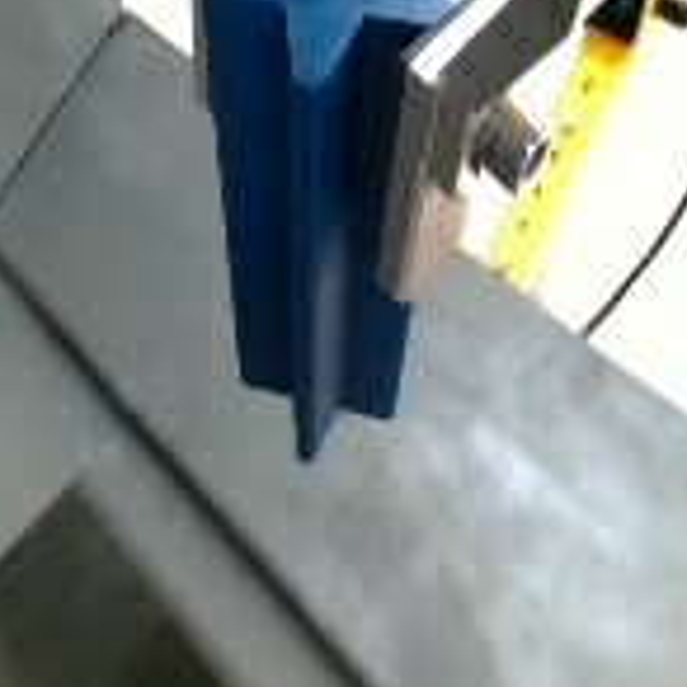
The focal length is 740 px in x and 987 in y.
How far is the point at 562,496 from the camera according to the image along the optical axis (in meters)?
0.358

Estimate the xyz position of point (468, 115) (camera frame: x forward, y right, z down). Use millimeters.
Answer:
(103, 17, -24)

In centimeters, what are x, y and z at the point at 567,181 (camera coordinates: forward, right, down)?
(49.1, 14.4, -7.9)

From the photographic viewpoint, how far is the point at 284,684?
286mm

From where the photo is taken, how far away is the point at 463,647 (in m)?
0.317

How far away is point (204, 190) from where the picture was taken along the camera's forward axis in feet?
1.532

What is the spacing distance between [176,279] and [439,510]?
180 mm

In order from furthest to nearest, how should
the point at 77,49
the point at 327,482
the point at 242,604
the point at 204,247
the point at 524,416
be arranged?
the point at 77,49, the point at 204,247, the point at 524,416, the point at 327,482, the point at 242,604

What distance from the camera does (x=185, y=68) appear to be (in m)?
0.542

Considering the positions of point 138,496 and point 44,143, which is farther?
point 44,143

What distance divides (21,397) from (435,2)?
27.6cm

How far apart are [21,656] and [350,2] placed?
0.515 ft

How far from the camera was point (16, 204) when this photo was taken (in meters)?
0.455

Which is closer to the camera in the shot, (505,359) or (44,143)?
(505,359)

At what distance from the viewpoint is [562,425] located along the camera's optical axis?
0.381 meters

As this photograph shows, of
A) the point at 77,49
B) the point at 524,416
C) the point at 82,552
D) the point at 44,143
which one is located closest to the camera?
the point at 82,552

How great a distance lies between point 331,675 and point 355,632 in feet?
0.054

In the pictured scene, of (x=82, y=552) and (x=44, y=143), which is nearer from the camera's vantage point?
(x=82, y=552)

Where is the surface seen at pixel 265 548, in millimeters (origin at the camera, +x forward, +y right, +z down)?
(335, -36, 69)

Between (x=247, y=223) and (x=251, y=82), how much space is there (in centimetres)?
2.0

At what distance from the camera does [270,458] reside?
360 mm

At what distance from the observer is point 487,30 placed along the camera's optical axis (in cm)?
9.9

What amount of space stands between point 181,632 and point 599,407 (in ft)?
0.851
